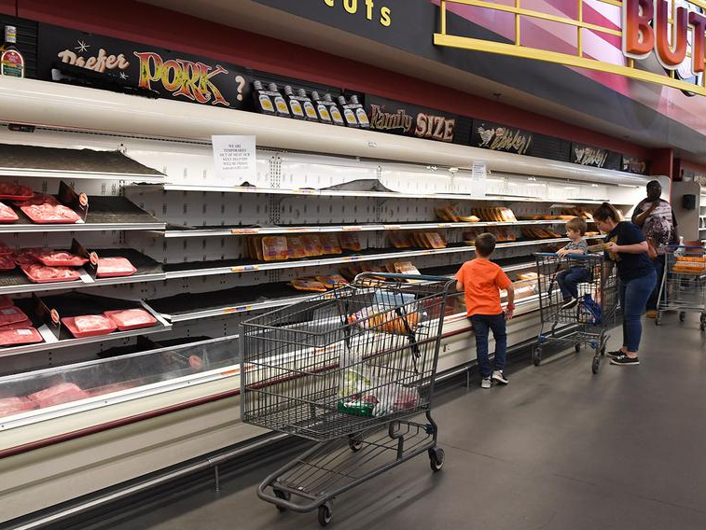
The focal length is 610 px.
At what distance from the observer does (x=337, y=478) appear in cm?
332

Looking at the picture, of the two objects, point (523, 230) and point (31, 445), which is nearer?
point (31, 445)

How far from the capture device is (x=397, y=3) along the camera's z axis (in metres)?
5.37

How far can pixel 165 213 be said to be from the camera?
15.1 feet

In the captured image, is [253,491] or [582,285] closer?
[253,491]

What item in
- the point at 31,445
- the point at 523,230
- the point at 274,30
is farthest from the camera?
the point at 523,230

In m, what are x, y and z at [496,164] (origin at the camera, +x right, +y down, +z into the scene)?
(1.77, -1.23, 7.47)

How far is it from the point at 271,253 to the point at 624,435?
2.95 meters

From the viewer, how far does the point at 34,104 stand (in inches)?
126

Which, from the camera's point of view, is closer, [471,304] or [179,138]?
[179,138]

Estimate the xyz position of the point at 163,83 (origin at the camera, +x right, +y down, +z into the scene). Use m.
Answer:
(-1.33, -1.28, 4.34)

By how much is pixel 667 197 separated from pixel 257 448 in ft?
42.4

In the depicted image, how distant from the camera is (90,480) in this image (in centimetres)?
285

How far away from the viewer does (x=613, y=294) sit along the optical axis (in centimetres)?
614

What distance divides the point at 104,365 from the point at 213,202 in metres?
1.95

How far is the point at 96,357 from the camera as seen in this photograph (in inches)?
160

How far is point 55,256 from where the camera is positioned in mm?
3603

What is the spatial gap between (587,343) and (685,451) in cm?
321

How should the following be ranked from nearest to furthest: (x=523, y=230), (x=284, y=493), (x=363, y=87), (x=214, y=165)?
(x=284, y=493), (x=214, y=165), (x=363, y=87), (x=523, y=230)

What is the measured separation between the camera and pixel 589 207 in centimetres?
1160

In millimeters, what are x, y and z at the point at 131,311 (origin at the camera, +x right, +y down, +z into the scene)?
(-1369, 286, 3831)

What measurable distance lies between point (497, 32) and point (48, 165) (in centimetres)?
535

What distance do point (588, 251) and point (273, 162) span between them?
3.97m
